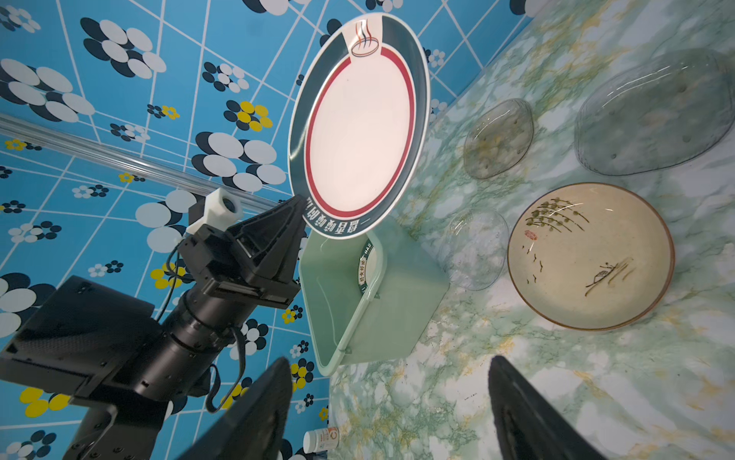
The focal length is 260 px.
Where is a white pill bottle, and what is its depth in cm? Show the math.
Position in the image: (319, 440)
Endpoints: (303, 444), (339, 436)
Size in the image = sqrt((339 - 303)^2 + (444 - 436)^2) = 37 px
Real size ≈ 9.4 cm
Distance = focal length * real size / size in the image = 260 * 9.4 / 37 = 66.1 cm
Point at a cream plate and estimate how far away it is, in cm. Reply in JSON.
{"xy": [589, 254], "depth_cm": 33.7}
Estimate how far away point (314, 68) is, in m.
0.256
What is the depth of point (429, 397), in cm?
47.0
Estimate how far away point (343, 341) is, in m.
0.424
